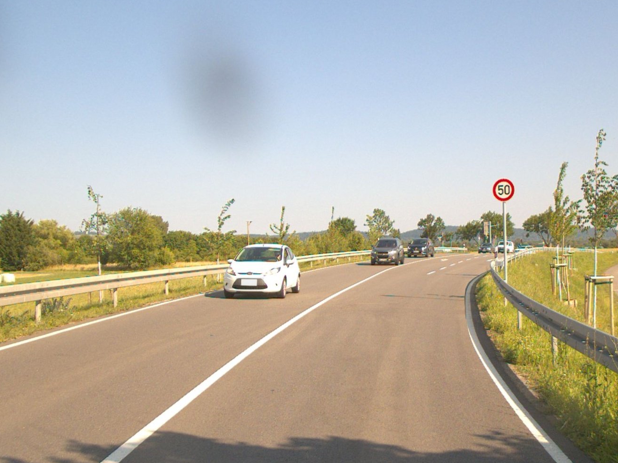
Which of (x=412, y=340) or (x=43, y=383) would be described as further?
(x=412, y=340)

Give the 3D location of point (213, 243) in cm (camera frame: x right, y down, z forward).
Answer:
(-495, 58, 4007)

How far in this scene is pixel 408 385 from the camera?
8251mm

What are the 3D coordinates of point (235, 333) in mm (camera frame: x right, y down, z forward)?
(-1221, 1633, 12798)

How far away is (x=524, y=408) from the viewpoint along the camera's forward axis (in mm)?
7212

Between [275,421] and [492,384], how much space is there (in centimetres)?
291

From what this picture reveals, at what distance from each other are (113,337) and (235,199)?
93.6 feet

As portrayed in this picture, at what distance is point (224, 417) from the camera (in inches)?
263

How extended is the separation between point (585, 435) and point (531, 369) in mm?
3272

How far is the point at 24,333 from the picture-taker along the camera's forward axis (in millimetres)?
12559

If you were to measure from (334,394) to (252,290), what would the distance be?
46.1 feet

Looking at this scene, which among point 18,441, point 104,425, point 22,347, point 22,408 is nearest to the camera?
point 18,441

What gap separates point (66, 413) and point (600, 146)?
16.4 m

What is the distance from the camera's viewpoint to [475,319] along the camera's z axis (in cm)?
1546

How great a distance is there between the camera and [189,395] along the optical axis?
25.2ft

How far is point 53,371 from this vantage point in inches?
358

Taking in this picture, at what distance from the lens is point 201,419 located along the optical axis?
6693 mm

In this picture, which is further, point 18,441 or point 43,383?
point 43,383

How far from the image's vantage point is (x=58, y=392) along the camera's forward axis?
7847 millimetres

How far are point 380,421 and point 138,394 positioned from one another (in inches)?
101

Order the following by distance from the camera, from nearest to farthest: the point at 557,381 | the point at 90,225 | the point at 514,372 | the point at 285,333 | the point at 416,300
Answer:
the point at 557,381, the point at 514,372, the point at 285,333, the point at 416,300, the point at 90,225

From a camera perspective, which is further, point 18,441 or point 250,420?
point 250,420

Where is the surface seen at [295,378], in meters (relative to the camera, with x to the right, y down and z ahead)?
(-0.15, 1.59, 8.67)
